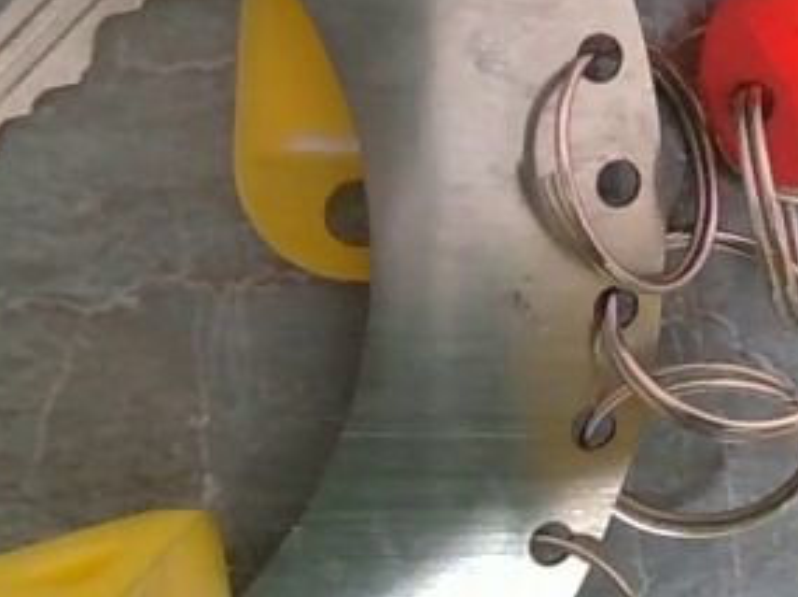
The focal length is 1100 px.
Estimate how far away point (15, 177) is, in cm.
9.4
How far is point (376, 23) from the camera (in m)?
0.099
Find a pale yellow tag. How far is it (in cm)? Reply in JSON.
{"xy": [303, 152], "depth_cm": 9.8}
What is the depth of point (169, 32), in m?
0.096
